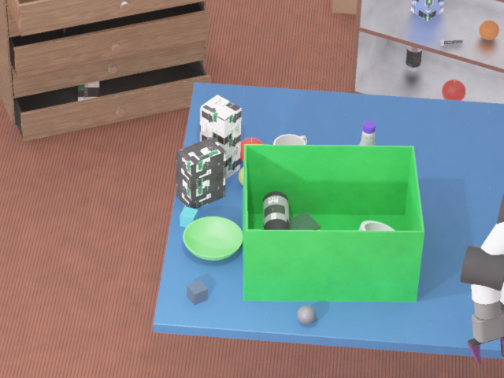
1. The ball located at (306, 314) — depth? Give it in feet. Roughly is fine. Number only.
14
2. Which has the larger distance to the camera, the bowl located at (213, 238) or point (21, 90)?
point (21, 90)
3. What's the additional depth of point (422, 9) compared with the cube located at (187, 216)? Give it in feet. Roughly is fine. Number only.
4
